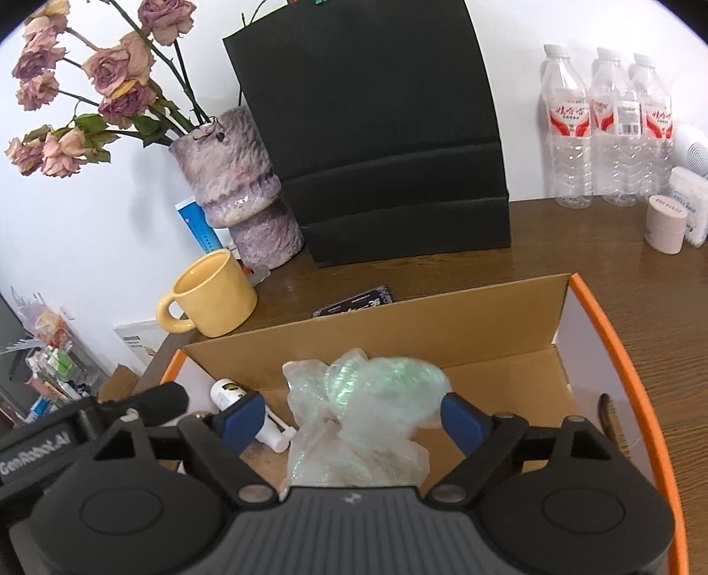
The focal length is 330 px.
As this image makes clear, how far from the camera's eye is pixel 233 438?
106 millimetres

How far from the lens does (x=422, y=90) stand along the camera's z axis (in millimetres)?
250

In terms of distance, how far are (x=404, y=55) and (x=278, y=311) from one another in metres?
0.32

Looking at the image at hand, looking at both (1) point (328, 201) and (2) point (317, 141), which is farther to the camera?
(1) point (328, 201)

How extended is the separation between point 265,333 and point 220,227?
0.25 metres

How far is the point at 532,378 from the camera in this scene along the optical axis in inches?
8.67

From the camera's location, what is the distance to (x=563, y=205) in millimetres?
368

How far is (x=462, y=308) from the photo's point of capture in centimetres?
21.9

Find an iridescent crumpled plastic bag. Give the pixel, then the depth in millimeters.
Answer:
(367, 407), 198 millimeters

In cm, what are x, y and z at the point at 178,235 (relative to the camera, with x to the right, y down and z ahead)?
(-37.5, -18.1, 62.3)

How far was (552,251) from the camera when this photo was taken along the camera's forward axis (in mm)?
315

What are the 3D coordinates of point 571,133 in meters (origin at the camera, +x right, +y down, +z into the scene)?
(0.265, -0.226, 0.286)

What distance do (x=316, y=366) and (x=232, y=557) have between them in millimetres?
206

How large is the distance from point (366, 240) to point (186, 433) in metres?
0.34

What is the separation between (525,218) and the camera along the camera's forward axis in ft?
1.23

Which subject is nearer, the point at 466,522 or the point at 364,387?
the point at 466,522

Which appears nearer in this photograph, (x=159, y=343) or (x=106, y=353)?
(x=159, y=343)

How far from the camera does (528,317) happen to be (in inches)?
8.54
